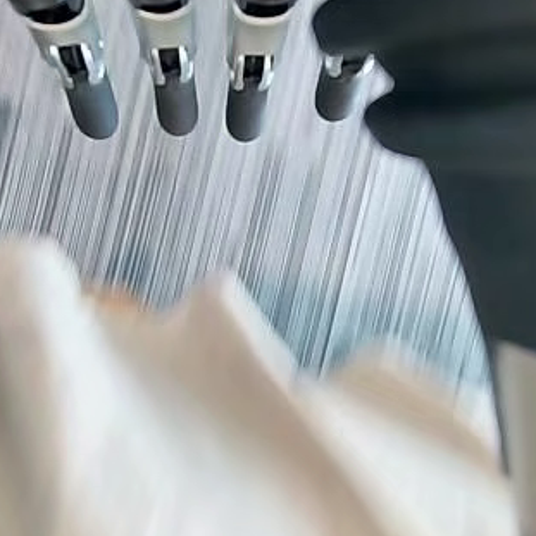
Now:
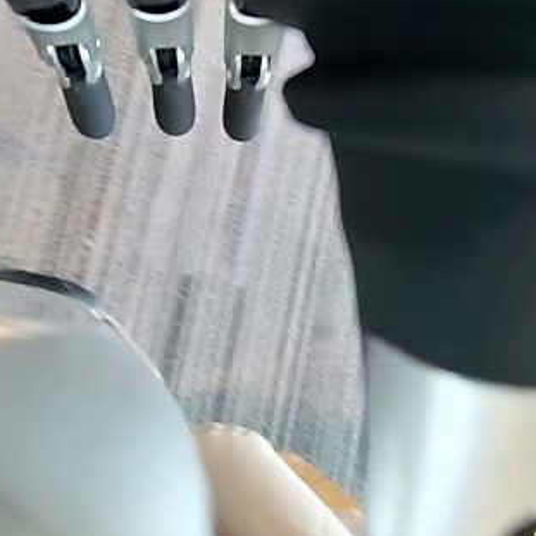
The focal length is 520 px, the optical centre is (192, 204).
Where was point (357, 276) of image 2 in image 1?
on the gripper
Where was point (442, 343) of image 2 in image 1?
on the gripper
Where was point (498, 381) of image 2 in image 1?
on the gripper
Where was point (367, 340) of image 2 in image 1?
on the gripper
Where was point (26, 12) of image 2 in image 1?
on the gripper
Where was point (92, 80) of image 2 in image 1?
on the gripper
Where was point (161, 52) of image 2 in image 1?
on the gripper
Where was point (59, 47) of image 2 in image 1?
on the gripper
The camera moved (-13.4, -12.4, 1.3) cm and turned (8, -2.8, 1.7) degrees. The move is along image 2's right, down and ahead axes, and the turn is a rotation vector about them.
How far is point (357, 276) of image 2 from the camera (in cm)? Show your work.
Same point in image 1: it moves with the camera, so can't triangulate
Depth ≈ 7.1 cm
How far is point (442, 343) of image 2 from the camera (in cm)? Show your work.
Same point in image 1: it moves with the camera, so can't triangulate
Depth ≈ 6.4 cm
